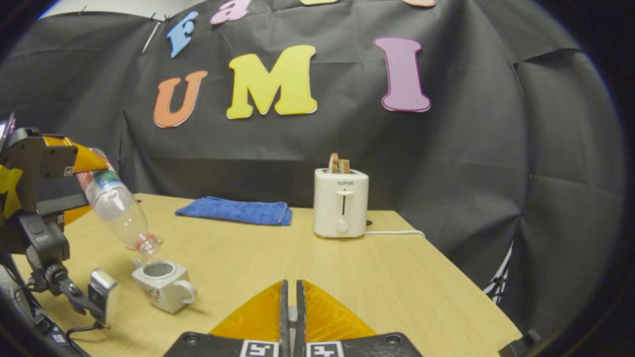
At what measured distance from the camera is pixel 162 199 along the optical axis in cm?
75.5

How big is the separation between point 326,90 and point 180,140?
0.65 m

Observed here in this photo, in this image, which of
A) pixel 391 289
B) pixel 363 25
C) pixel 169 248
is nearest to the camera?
pixel 391 289

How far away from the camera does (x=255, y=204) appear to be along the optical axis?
2.300ft

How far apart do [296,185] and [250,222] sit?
0.757 ft

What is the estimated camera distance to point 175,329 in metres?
0.15

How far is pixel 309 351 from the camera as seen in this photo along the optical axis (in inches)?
2.34

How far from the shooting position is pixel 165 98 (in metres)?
0.82

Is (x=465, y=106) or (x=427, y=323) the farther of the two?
(x=465, y=106)

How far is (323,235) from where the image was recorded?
0.50 meters

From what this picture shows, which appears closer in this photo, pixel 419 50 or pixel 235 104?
pixel 419 50

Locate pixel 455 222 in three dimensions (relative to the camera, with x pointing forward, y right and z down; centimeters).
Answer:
(61.3, 46.4, 15.8)

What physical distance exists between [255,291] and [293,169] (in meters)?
0.51

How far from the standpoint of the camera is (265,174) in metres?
0.75

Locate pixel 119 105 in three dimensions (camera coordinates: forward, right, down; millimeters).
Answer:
(804, -1122, -507)

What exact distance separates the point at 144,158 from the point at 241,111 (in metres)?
0.62

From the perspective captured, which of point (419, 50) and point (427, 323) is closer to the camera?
point (427, 323)

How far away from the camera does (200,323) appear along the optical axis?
17.2 centimetres

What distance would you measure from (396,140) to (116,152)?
1.38 meters

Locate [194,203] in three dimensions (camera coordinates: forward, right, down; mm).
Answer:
(661, -420, 96)

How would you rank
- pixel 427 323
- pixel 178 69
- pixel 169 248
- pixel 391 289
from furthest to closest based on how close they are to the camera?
pixel 178 69 > pixel 169 248 > pixel 391 289 > pixel 427 323

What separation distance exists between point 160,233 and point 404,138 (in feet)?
2.47

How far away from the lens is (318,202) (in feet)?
1.66
